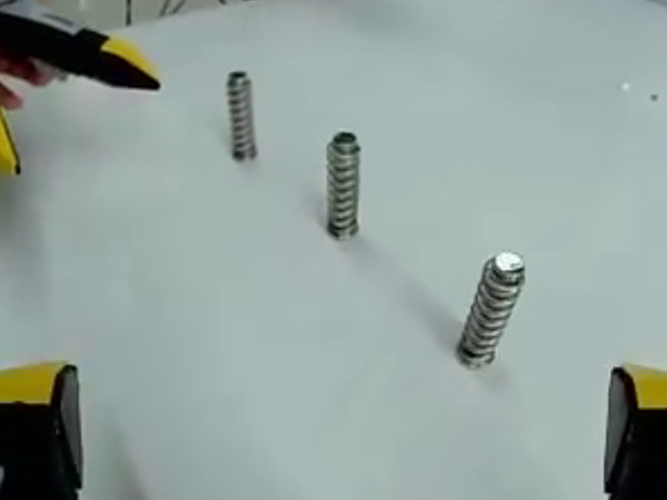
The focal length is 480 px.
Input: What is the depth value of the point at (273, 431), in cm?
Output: Roughly 17.5 cm
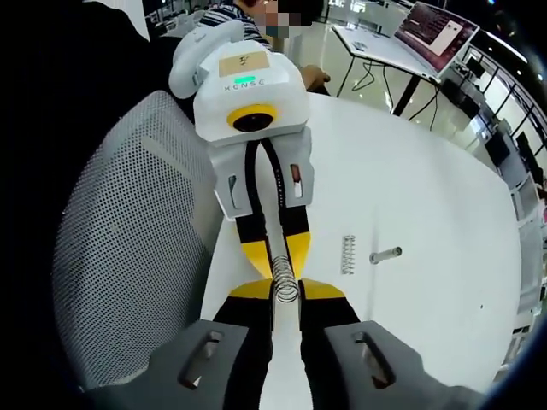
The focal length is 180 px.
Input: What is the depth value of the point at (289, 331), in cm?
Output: Roughly 18.0 cm
